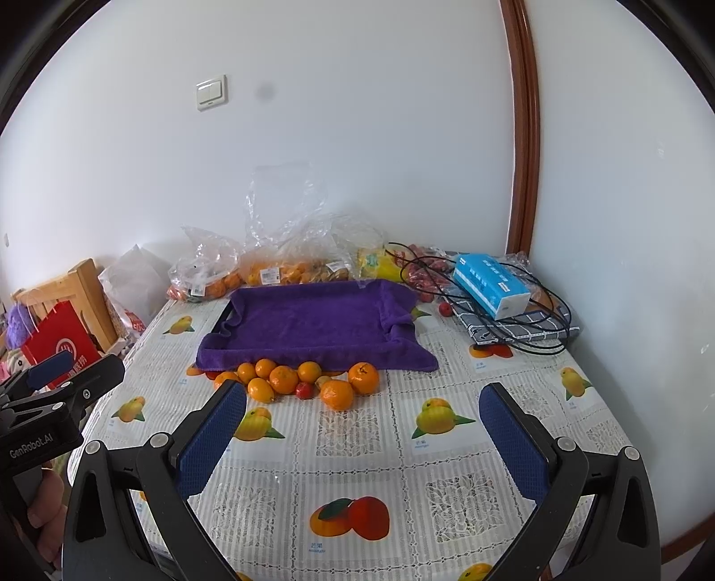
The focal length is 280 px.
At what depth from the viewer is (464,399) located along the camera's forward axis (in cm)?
34.6

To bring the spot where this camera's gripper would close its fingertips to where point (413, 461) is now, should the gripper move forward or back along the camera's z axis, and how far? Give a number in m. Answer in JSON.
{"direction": "forward", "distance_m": 0.143}

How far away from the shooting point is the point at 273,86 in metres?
0.474

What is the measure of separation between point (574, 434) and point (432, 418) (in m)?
0.210

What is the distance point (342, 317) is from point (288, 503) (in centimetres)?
34.3

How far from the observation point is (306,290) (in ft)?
1.848

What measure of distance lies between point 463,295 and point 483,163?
1.212 feet

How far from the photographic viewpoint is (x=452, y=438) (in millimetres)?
293

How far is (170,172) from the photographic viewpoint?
1.829ft

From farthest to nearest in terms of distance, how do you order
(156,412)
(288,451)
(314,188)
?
(314,188), (156,412), (288,451)

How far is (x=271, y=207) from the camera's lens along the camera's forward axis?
48.9cm

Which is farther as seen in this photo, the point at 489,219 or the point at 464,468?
the point at 489,219

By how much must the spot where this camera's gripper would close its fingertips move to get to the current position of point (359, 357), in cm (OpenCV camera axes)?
(-0.5, 4.1, 26.8)

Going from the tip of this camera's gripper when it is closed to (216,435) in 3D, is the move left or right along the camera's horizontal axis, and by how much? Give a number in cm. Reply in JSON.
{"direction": "left", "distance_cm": 5.4}

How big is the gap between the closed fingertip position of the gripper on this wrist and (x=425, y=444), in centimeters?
22.0

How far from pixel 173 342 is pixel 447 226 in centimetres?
71.8

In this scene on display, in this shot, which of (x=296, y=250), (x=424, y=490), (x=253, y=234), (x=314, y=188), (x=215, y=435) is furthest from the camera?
(x=296, y=250)

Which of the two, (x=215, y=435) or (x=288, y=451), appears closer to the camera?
(x=215, y=435)

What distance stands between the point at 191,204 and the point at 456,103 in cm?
74.3

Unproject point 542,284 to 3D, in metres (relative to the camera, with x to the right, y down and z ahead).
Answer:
(0.467, -0.051, 0.603)

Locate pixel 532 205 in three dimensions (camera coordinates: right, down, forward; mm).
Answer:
(445, -258, 590)

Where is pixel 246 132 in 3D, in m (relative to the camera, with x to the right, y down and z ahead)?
(-0.285, -0.421, 0.533)

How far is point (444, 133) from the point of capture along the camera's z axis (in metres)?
0.556

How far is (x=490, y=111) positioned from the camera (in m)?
0.515

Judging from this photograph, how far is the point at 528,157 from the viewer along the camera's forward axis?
1.769 ft

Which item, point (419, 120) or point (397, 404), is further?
point (419, 120)

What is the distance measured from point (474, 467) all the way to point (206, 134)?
0.856m
